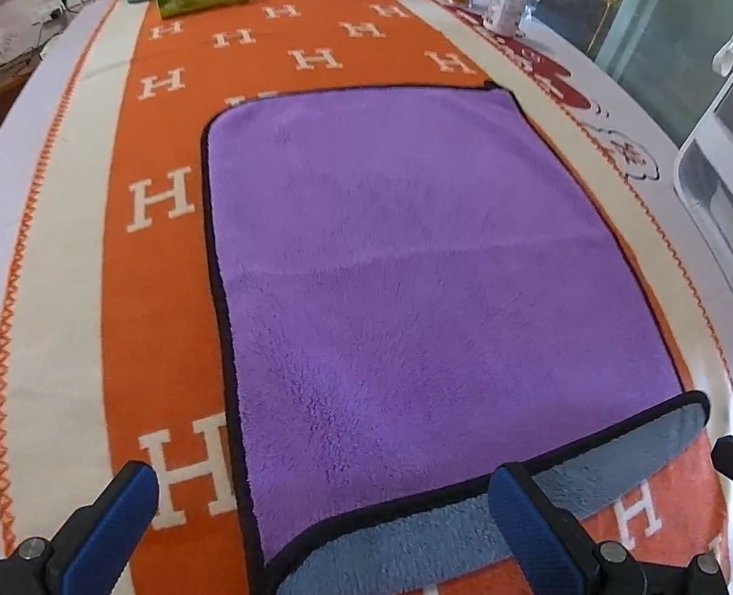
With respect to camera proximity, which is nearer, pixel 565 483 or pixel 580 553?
pixel 580 553

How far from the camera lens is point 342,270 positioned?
214 mm

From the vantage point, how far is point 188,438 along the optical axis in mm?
162

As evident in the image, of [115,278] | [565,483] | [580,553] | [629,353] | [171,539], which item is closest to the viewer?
[580,553]

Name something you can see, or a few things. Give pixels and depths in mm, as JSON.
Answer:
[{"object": "orange H-patterned table cover", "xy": [167, 336], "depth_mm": 186}, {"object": "blue-grey underside", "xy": [425, 555], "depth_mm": 139}, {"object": "purple towel", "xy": [418, 278], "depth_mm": 219}]

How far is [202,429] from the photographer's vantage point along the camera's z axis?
16.5cm

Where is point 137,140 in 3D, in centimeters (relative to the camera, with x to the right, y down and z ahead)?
(-17.7, -13.4, 26.3)

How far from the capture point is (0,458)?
5.22 inches

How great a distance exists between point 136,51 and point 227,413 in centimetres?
45.2

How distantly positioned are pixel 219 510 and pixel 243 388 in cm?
5.8

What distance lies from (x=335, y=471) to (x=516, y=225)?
195mm

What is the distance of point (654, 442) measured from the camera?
17.7 centimetres

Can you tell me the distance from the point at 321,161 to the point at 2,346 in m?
0.24

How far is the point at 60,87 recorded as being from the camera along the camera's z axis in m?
0.31

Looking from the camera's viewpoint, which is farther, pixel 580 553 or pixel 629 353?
pixel 629 353

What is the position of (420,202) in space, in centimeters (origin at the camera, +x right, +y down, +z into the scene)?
(3.5, -6.1, 25.0)

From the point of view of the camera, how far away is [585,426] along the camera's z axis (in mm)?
189

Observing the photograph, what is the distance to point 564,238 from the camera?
10.17 inches
